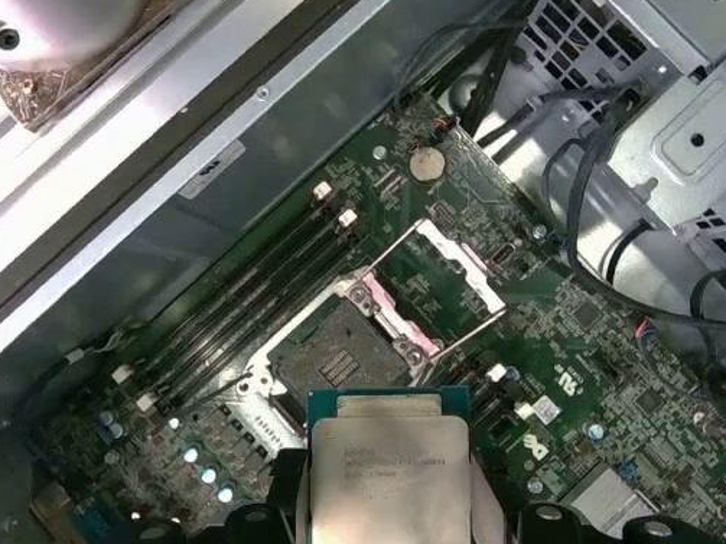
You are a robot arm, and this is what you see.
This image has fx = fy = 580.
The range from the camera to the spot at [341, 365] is 32cm.
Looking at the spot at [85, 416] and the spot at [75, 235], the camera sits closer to the spot at [75, 235].
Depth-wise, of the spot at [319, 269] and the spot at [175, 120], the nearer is the spot at [175, 120].
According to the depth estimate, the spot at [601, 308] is 32cm from the camera.
